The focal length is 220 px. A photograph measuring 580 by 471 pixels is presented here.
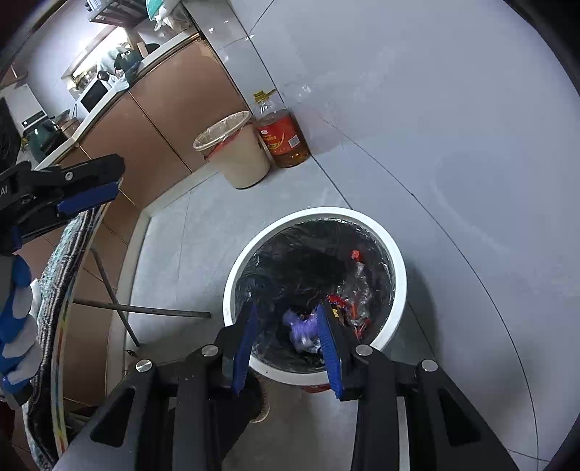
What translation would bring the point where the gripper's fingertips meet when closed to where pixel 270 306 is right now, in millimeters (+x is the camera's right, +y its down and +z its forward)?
(-28, 58, 255)

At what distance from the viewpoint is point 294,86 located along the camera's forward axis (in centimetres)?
48.3

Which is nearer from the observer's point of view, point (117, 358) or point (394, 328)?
point (394, 328)

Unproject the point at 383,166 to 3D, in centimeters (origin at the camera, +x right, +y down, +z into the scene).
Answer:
(14.2, -12.6, 28.8)

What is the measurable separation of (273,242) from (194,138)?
0.972 meters

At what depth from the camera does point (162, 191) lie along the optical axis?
117.5 centimetres

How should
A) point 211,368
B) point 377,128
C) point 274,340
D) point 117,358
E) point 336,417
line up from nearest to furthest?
point 211,368 < point 377,128 < point 274,340 < point 336,417 < point 117,358

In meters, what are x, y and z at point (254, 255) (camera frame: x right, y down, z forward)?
(-0.052, 0.005, 0.357)

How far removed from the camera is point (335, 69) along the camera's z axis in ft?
0.745

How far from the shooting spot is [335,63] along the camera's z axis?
0.700ft

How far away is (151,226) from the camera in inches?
46.34

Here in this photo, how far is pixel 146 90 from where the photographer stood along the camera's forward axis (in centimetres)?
70.4

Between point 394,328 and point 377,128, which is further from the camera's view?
point 377,128

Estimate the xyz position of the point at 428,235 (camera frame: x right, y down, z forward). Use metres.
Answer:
(0.187, -0.023, 0.251)

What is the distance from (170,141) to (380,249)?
116.2 cm

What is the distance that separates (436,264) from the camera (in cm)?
25.7

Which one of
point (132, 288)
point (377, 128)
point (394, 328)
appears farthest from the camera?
point (132, 288)

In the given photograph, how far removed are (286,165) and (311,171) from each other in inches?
5.10

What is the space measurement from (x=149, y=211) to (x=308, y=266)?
1.246 meters

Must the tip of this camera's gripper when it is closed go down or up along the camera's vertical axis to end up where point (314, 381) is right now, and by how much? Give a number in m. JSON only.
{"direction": "down", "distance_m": 0.104}

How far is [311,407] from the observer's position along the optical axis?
1.296 ft

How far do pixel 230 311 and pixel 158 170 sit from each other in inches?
44.93

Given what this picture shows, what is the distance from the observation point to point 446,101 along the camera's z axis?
10.1 cm

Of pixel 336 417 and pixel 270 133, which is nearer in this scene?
pixel 336 417

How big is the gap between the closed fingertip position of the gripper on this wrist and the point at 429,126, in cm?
18.9

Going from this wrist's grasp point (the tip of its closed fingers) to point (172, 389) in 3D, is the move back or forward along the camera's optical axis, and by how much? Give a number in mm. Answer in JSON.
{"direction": "back", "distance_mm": 68}

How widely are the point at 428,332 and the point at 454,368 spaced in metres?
0.104
